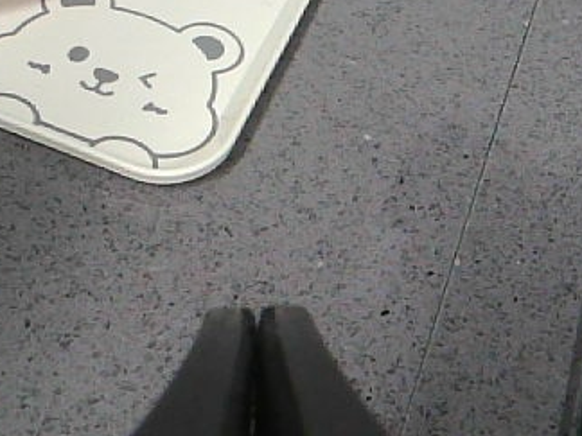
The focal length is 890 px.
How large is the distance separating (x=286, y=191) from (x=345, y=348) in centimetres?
7.7

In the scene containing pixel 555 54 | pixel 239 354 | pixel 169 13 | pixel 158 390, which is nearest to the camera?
pixel 239 354

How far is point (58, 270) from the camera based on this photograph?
0.34 meters

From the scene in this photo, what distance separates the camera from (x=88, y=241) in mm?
355

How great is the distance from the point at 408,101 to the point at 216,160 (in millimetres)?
114

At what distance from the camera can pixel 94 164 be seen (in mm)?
369

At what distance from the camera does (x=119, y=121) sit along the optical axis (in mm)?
391

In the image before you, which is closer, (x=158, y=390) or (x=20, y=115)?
(x=158, y=390)

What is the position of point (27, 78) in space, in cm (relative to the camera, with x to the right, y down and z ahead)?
(-11.9, -6.3, 39.6)

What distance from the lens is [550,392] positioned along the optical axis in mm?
353

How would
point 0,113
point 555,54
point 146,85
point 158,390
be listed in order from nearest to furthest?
point 158,390
point 0,113
point 146,85
point 555,54

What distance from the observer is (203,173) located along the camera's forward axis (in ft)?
1.23

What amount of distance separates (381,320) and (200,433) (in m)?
0.28

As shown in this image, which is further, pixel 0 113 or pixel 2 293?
pixel 0 113

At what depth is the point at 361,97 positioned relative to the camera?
0.43 m

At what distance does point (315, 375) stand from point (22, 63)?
0.34 m

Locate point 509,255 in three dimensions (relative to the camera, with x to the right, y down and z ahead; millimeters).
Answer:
(94, 16, 390)

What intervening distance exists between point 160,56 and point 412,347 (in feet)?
0.59

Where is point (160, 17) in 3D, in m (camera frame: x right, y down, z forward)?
(-0.065, -0.100, 0.436)

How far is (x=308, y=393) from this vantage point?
94 millimetres

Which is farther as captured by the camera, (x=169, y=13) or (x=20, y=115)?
(x=169, y=13)

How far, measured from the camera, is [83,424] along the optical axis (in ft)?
1.02
